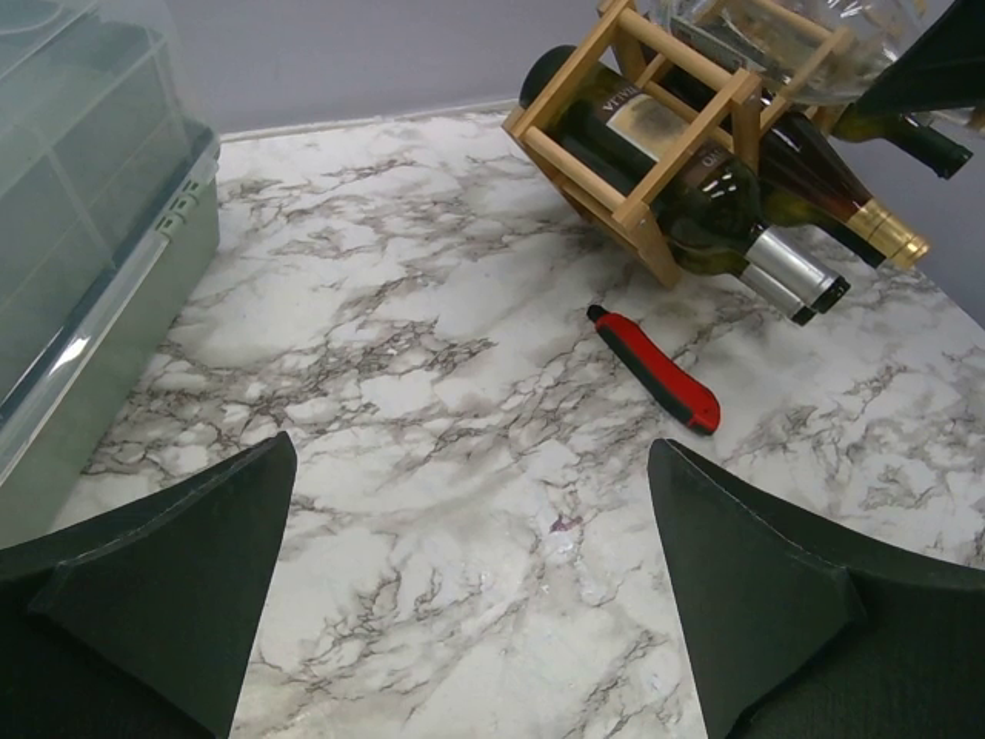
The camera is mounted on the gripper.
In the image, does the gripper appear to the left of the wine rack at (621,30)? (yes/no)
yes
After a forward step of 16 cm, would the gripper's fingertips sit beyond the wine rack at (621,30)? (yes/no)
no
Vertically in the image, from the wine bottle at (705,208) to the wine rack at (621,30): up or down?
up
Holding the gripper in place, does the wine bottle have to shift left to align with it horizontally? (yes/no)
yes
